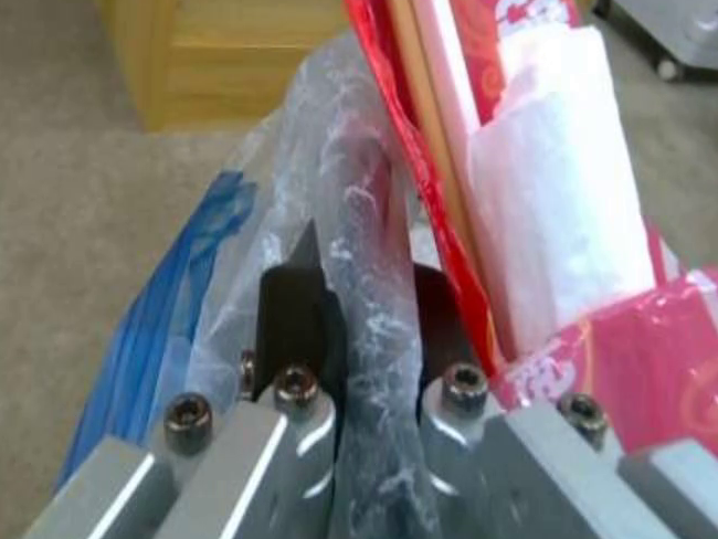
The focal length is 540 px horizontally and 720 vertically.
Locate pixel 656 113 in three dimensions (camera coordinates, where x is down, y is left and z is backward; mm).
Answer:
(-276, -692, -1318)

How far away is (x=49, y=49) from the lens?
0.606 meters

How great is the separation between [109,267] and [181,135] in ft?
0.611

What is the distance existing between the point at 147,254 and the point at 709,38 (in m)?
1.502

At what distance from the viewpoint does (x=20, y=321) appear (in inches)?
16.13

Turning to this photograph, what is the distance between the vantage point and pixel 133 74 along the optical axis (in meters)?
0.607

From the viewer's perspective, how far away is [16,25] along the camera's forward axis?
60.4cm

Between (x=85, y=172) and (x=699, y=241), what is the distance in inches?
39.38

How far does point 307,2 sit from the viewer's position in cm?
74.0

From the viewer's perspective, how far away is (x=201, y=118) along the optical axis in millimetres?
629

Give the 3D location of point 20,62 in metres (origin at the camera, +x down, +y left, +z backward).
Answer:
(-0.183, 0.396, -0.575)

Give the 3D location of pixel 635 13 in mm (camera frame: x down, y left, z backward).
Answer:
(-526, -751, -1528)

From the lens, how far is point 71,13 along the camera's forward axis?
0.661m

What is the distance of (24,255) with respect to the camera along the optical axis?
44.3 cm

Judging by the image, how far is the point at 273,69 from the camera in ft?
2.137
